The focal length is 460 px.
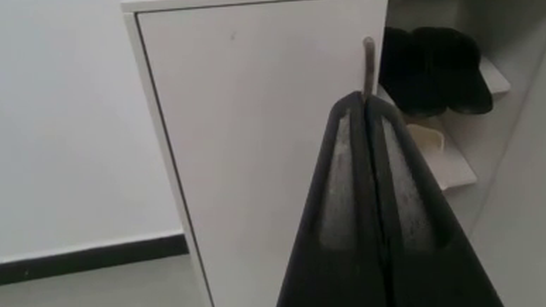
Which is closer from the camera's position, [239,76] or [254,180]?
[239,76]

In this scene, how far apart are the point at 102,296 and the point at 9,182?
1.107ft

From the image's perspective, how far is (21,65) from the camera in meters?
0.79

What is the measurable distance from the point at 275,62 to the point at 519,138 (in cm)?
42.3

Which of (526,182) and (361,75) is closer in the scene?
(361,75)

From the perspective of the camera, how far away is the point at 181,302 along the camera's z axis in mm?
1104

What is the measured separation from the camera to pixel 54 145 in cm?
90.8

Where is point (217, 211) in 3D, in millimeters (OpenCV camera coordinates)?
(-72, 79, 652)

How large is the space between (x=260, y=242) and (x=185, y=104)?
29.3 cm

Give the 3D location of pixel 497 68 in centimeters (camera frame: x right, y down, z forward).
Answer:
(36.5, -13.9, 71.9)

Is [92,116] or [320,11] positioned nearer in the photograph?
[320,11]

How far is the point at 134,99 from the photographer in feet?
2.80

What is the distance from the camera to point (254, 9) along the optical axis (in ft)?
1.48

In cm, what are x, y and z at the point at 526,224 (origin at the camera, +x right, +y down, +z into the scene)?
(40.1, 11.3, 70.2)

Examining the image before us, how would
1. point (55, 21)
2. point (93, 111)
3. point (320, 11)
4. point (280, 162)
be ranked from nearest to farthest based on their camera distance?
1. point (320, 11)
2. point (280, 162)
3. point (55, 21)
4. point (93, 111)

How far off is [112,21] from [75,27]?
0.186ft

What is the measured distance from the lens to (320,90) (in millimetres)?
537

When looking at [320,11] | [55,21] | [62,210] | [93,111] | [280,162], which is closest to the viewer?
[320,11]

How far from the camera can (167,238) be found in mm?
1130

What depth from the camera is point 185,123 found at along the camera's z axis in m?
0.53

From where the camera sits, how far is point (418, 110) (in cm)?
63.3

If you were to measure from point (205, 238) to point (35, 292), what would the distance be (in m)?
0.66

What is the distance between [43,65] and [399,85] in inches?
22.44
